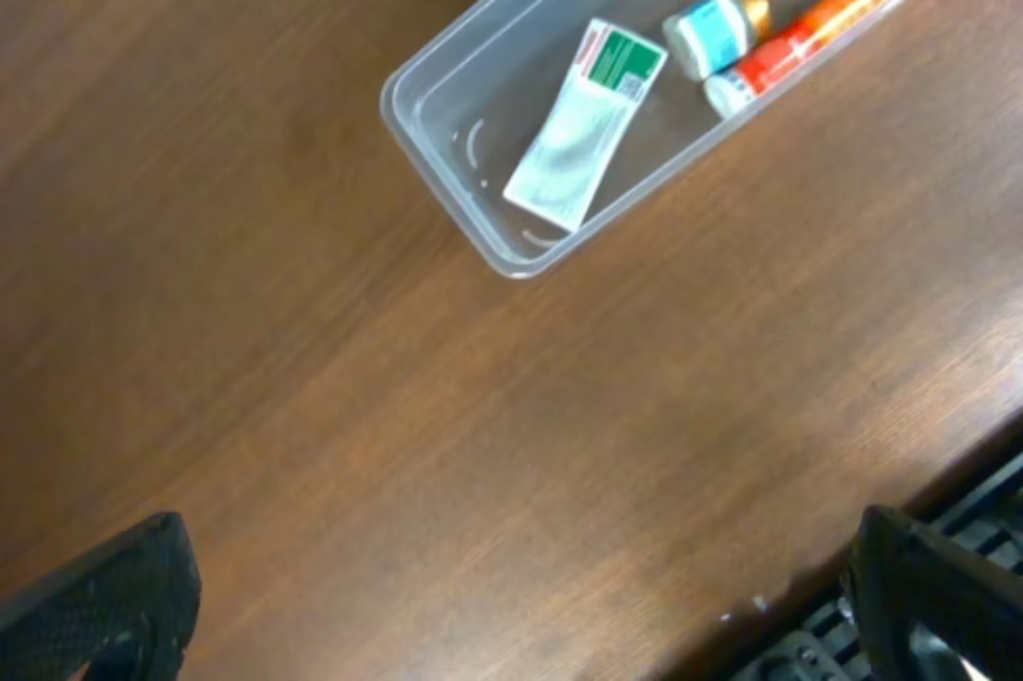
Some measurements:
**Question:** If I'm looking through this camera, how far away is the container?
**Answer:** About 424 millimetres from the camera.

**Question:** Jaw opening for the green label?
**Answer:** Maybe 33 millimetres.

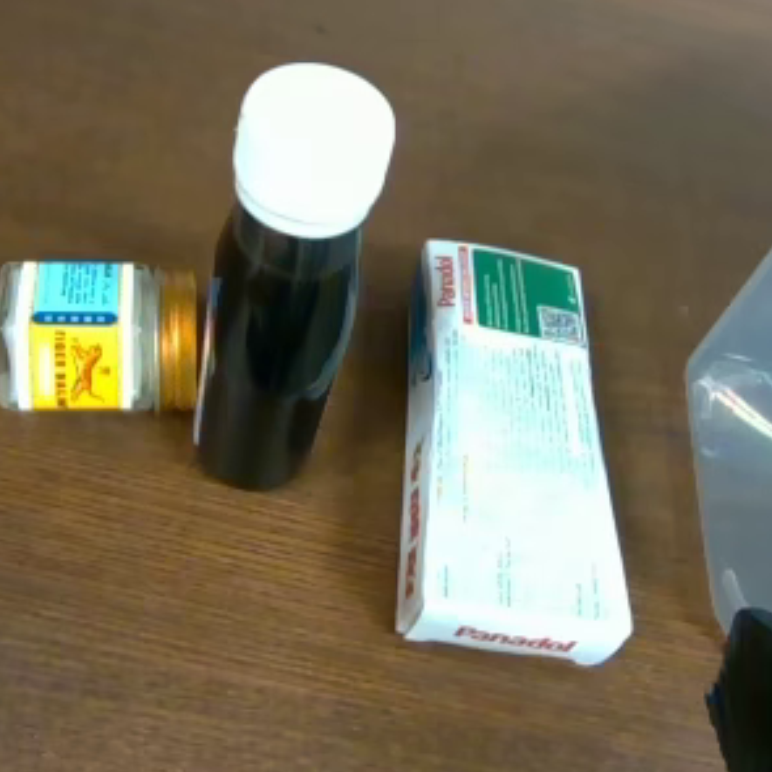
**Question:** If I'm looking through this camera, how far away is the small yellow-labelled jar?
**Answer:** About 211 millimetres from the camera.

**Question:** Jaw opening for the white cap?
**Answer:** Maybe 28 millimetres.

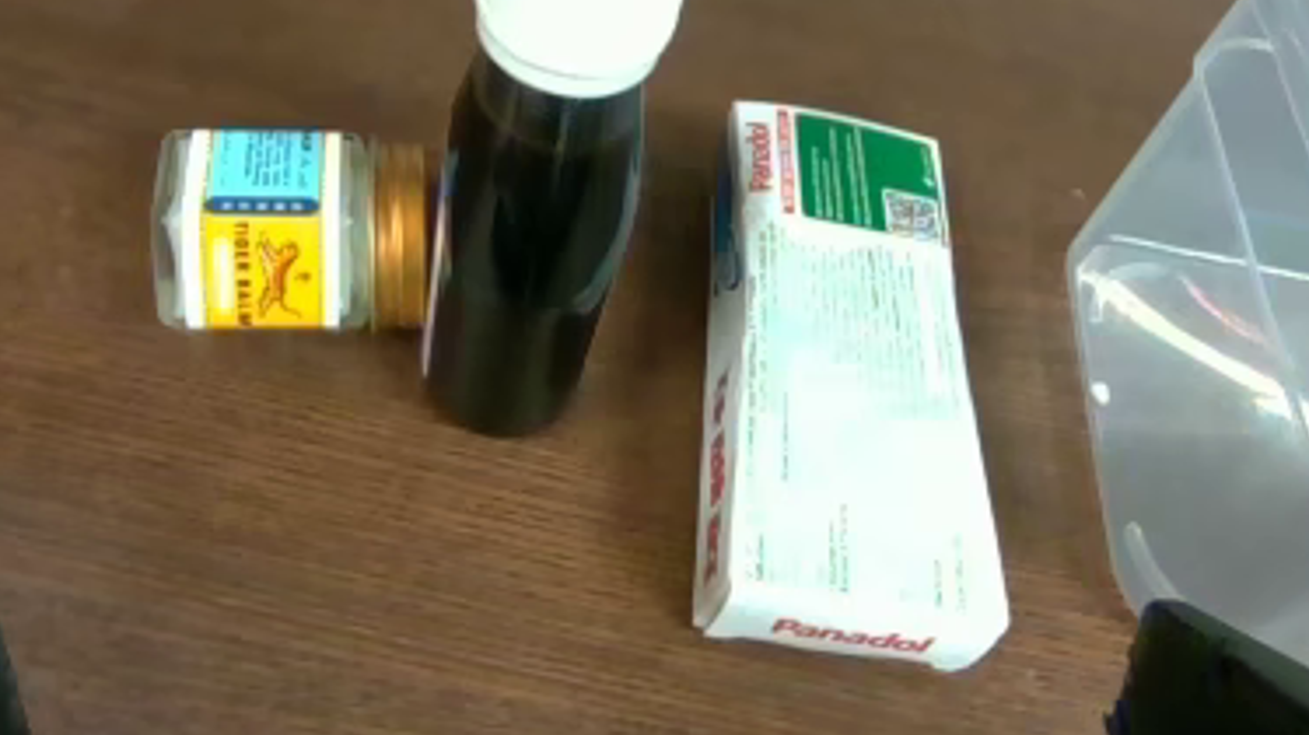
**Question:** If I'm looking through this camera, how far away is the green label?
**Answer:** About 260 millimetres from the camera.

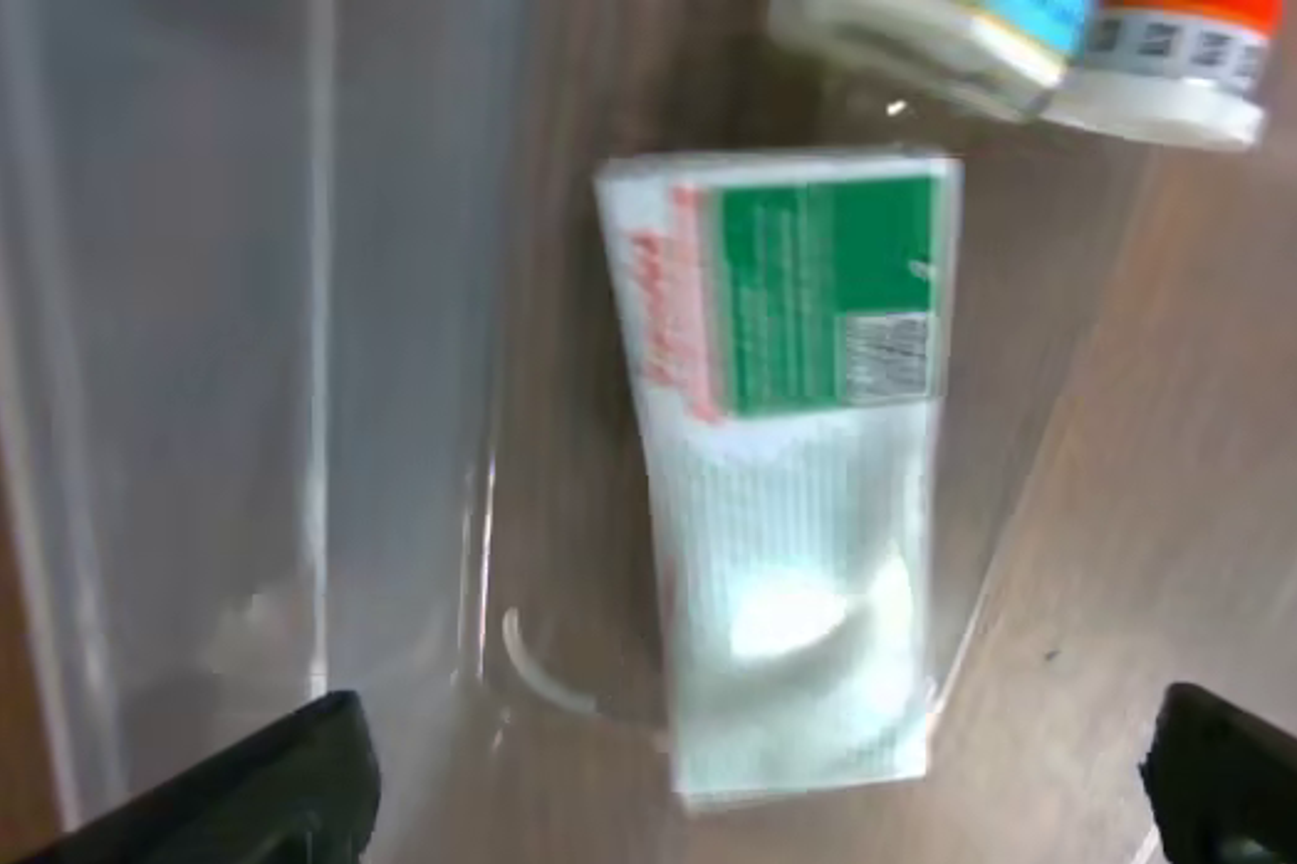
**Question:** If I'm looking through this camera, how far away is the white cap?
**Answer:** About 112 millimetres from the camera.

